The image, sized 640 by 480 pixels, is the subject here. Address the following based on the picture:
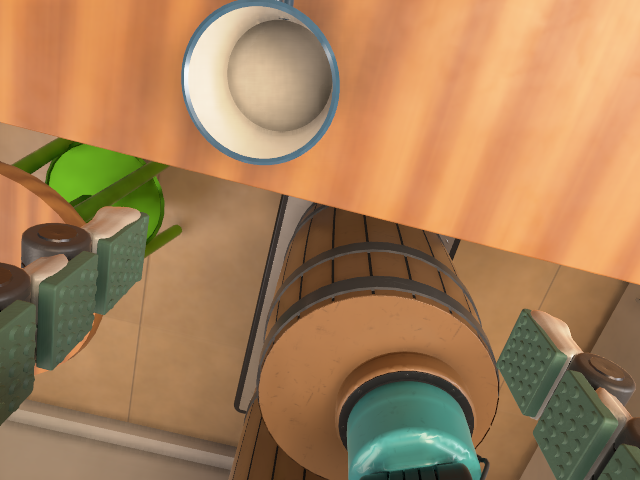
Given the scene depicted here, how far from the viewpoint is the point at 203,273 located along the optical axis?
4.849 feet

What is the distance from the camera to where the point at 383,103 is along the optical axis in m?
0.361

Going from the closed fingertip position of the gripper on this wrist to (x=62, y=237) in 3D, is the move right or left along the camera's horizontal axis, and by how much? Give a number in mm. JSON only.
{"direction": "left", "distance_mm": 64}

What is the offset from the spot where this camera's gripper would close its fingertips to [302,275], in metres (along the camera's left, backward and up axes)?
(0.032, -0.637, -0.042)

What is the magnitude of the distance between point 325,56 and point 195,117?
0.119 m

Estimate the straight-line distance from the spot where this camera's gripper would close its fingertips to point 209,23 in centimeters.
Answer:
18.4

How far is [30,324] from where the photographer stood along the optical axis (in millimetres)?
90

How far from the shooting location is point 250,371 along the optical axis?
1411 mm

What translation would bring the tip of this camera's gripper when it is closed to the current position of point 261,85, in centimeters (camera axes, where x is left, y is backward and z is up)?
(4.7, -20.6, 13.1)

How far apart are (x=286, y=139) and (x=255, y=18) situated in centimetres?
7.9

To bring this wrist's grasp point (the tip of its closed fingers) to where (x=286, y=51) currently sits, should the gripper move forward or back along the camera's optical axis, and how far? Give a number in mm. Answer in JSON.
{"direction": "forward", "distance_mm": 196}

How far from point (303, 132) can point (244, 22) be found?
79 millimetres

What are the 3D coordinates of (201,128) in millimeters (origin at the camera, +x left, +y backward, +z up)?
(69, -279, 65)

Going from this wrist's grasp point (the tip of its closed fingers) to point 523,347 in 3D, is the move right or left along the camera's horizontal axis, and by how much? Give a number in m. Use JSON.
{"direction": "right", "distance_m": 0.057}

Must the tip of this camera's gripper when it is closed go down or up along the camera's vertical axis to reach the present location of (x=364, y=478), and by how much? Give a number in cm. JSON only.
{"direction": "down", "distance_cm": 25.6}

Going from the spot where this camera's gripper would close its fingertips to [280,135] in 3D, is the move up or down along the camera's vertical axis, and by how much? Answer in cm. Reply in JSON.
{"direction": "up", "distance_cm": 9.3}

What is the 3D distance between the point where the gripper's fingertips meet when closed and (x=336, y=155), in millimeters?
244

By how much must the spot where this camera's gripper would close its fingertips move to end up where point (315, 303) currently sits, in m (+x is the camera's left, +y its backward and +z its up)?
(0.010, -0.523, -0.073)

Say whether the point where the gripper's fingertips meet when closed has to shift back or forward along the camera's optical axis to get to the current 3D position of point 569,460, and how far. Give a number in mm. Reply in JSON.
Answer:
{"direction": "back", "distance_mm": 38}

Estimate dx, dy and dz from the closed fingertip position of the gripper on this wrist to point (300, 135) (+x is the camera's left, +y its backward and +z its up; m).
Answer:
(0.017, -0.180, 0.088)
